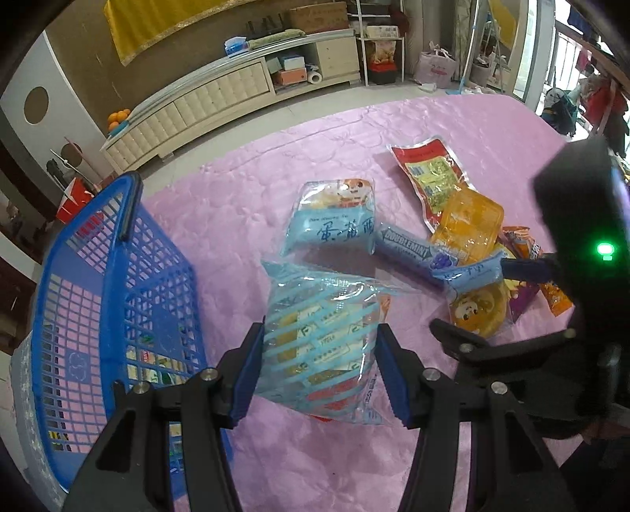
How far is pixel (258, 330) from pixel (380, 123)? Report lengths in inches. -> It's about 13.6 inches.
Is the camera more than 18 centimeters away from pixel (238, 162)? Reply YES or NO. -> YES
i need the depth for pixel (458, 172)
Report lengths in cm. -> 23.2 centimeters or so.
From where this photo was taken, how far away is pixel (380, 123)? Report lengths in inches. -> Its depth is about 12.4 inches.
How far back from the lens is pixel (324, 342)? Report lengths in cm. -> Its depth is about 10.1 centimeters.
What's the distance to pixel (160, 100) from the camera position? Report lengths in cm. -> Close to 90.1 centimeters.
